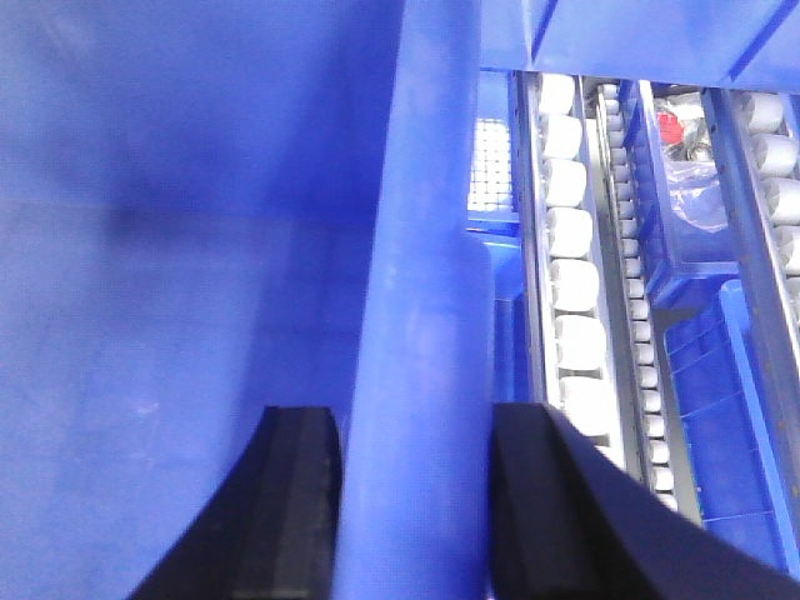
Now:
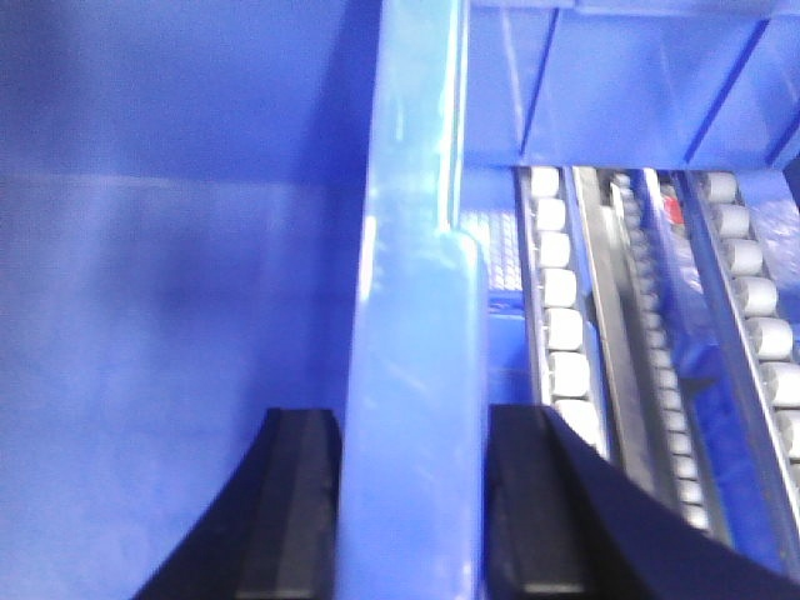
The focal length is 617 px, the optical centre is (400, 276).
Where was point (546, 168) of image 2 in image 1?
[559, 75]
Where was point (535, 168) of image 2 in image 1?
[545, 74]
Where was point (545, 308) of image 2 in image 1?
[553, 257]
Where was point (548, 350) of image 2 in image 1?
[554, 312]
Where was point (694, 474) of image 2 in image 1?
[659, 408]
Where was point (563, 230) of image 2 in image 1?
[577, 158]
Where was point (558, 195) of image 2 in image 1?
[571, 112]
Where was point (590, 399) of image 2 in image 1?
[603, 375]
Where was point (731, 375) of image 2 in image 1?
[762, 344]
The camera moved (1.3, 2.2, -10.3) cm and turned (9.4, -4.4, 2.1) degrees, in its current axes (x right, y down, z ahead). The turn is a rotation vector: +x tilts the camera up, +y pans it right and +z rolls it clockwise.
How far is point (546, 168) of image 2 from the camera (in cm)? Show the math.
Same point in image 1: (559, 75)
Lens distortion: small
With the camera's turn undone = (559, 75) rotated by (-9.4, 4.4, -2.1) degrees = (598, 173)
Shift in x = 598 − 546 = 52 px
Pixels from centre = 598 − 400 = 198 px
Depth = (focal length × move right − pixels from centre × move ahead) ÷ shift = (617 × 1.3 − 198 × (-10.3)) ÷ 52 = (802.1 − (-2039.4)) ÷ 52 = 2841.5 ÷ 52 = 54.6 cm
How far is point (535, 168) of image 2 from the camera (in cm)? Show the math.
Same point in image 1: (545, 74)
Lens distortion: small
With the camera's turn undone = (545, 74) rotated by (-9.4, 4.4, -2.1) degrees = (584, 173)
Shift in x = 584 − 535 = 49 px
Pixels from centre = 584 − 400 = 184 px
Depth = (focal length × move right − pixels from centre × move ahead) ÷ shift = (617 × 1.3 − 184 × (-10.3)) ÷ 49 = (802.1 − (-1895.2)) ÷ 49 = 2697.3 ÷ 49 = 55.0 cm
